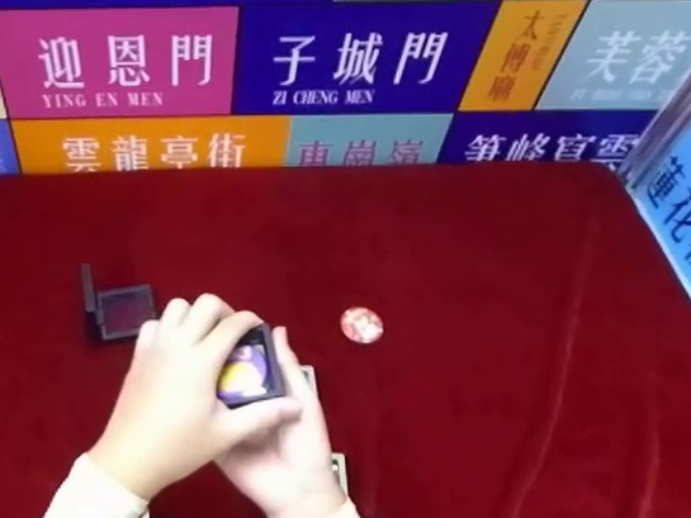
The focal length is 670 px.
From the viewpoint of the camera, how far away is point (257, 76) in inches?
34.42

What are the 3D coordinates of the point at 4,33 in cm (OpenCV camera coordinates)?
(-40.6, -27.6, 74.1)

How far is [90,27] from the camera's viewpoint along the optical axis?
0.764 m

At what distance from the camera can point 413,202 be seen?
984 millimetres

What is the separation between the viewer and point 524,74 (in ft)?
3.173

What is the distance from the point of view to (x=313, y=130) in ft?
3.172

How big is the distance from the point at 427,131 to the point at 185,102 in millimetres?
350

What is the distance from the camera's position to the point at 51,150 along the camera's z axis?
89.0cm

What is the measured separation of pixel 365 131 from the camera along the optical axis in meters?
0.991

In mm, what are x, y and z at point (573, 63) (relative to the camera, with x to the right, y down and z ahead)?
(282, -253, 967)

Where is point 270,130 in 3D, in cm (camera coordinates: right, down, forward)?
(-10.5, -18.3, 95.1)

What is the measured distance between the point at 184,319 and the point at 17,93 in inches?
20.21

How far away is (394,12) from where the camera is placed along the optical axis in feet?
2.775

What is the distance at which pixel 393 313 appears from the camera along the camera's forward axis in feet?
2.797
